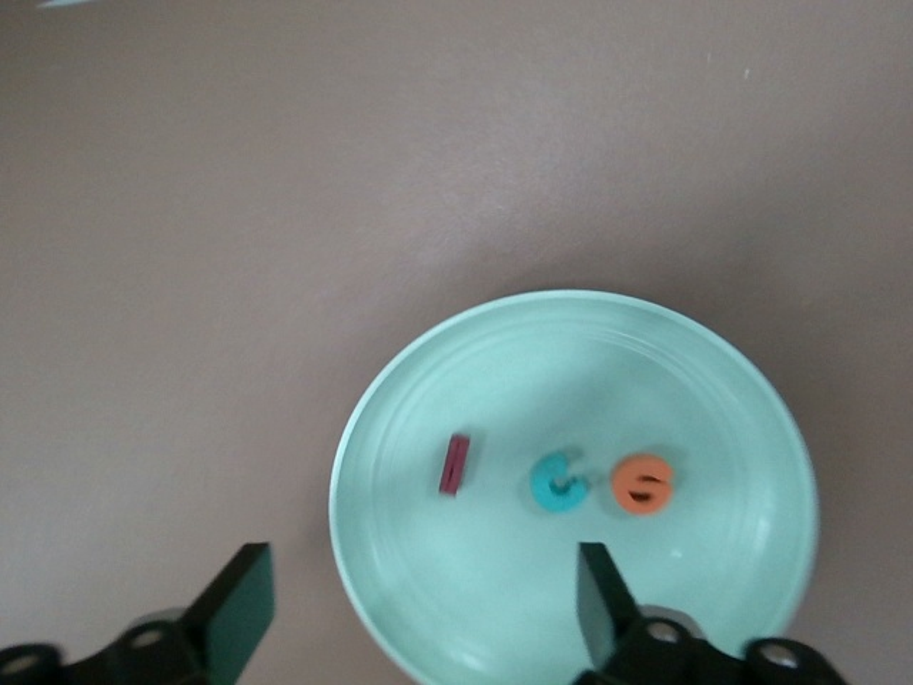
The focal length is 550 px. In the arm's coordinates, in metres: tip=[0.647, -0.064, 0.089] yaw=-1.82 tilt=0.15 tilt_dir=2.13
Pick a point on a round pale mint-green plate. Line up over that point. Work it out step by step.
Round pale mint-green plate: pixel (428, 401)
Where the gripper would land: (456, 455)
Gap right in the picture ≈ -0.011 m
Gap up in the picture ≈ 0.024 m
Picture right, in the arm's axes = (cos(yaw), sin(yaw)) = (cos(-1.82), sin(-1.82)) = (-0.247, -0.969)
Picture up, in the arm's axes = (-sin(yaw), cos(yaw)) = (0.969, -0.247)
Move = gap right · picture right + gap up · picture up = -0.011 · (-0.247, -0.969) + 0.024 · (0.969, -0.247) = (0.026, 0.005) m
New position = tip + move = (0.647, -0.064) + (0.026, 0.005) = (0.673, -0.059) m
Length of the move = √(0.026² + 0.005²) = 0.026 m
Lined up before the move (within 0.02 m)? 0.026 ≥ 0.02, so no
